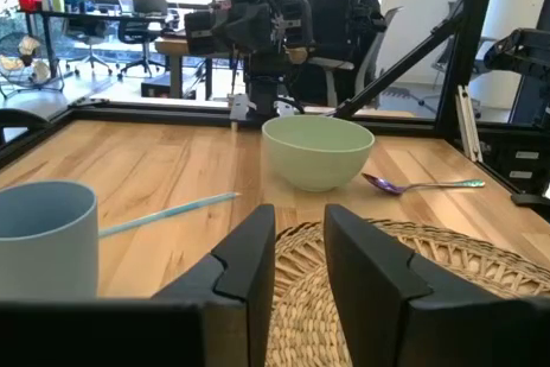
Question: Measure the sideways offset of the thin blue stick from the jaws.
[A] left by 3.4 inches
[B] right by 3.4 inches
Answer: A

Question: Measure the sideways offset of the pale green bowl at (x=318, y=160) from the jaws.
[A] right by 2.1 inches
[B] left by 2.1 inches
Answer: A

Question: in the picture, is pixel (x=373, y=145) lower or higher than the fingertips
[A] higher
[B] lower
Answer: A

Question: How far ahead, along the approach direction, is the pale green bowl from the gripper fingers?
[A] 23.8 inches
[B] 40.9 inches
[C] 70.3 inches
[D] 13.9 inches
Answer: D

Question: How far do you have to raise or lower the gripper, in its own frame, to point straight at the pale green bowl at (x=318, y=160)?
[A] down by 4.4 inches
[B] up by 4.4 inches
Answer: A

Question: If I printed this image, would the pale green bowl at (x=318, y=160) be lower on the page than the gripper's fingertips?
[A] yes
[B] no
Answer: B

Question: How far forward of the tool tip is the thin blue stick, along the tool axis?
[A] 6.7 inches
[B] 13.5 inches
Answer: B

